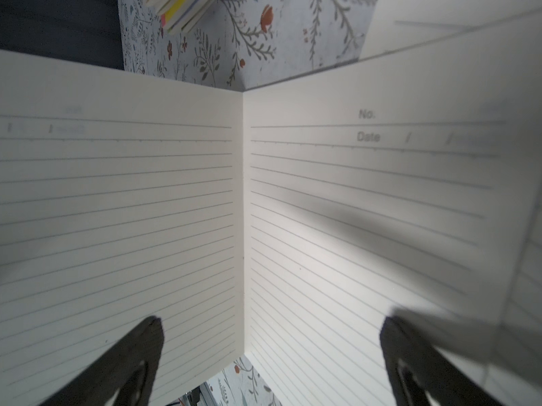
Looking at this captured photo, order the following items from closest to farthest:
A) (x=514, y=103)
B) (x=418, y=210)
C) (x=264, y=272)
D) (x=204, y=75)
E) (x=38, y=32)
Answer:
(x=514, y=103), (x=418, y=210), (x=264, y=272), (x=204, y=75), (x=38, y=32)

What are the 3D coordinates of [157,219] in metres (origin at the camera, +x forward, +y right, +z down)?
(0.133, -0.066, 0.009)

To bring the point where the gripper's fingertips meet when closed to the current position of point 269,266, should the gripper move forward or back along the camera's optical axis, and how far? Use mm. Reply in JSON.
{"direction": "forward", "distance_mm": 61}

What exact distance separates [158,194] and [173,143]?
0.093 ft

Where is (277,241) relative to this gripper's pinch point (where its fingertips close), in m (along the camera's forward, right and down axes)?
(0.051, 0.002, -0.026)

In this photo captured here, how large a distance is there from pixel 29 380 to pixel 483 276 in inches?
7.71

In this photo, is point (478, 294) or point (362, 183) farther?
point (362, 183)

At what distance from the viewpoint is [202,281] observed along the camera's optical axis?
6.22 inches

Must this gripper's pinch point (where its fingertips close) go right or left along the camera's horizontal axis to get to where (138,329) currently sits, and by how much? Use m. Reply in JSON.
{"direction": "left", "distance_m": 0.052}

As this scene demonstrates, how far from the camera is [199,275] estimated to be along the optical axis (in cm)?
15.6

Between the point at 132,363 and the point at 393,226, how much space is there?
0.103 meters

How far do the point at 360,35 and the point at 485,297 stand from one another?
0.321ft

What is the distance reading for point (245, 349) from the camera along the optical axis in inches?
7.84

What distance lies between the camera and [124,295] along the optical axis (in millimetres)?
130

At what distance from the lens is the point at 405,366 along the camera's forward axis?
3.17 inches

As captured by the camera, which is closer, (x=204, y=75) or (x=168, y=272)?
(x=168, y=272)

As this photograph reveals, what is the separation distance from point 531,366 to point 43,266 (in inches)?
7.35

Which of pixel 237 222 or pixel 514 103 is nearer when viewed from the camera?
pixel 514 103

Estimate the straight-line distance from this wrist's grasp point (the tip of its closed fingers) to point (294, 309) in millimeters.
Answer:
50

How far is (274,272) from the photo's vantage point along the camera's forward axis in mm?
154

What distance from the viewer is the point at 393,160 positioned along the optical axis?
0.275ft

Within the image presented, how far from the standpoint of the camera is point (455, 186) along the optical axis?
0.071 meters

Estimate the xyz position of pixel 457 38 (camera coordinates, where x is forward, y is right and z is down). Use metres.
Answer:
(0.067, 0.056, -0.046)

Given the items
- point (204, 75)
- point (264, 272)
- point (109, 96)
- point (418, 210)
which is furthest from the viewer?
point (204, 75)

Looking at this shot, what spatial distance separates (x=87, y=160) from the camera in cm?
11.0

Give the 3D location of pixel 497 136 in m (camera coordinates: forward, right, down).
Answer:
(0.062, 0.063, -0.017)

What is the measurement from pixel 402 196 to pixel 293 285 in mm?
83
